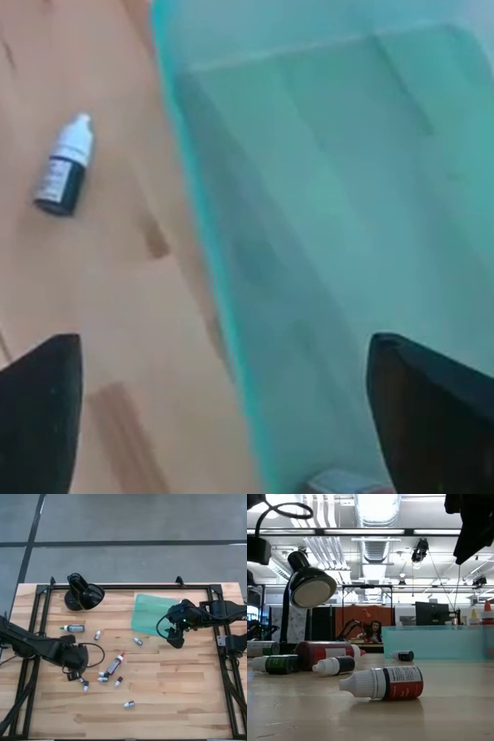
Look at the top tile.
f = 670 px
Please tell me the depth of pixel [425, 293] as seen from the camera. 0.327 m
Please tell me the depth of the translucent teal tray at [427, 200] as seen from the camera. 0.339 m
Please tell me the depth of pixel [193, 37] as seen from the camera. 0.328 m
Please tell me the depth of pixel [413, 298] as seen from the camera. 0.326 m
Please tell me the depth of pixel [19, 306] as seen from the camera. 0.296 m
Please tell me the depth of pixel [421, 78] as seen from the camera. 0.355 m
